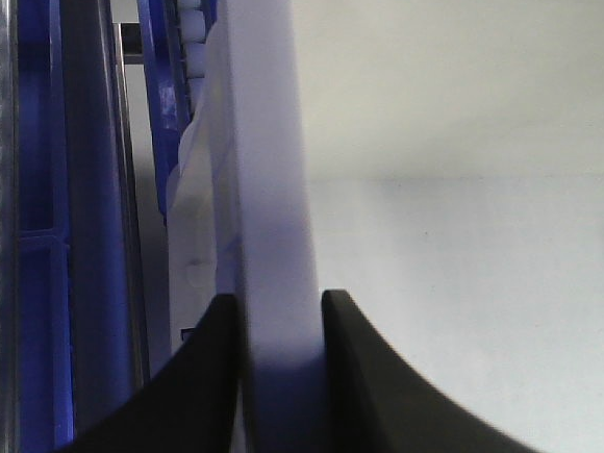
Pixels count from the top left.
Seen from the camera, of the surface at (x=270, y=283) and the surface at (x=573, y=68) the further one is the surface at (x=573, y=68).
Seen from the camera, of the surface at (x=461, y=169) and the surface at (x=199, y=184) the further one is the surface at (x=461, y=169).
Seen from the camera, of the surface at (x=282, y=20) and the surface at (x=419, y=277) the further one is the surface at (x=419, y=277).
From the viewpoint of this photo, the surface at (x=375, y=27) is 17.7 cm away.
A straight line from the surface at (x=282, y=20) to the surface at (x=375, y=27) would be 7.2 cm long.
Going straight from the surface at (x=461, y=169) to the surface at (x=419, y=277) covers 7.6 cm.
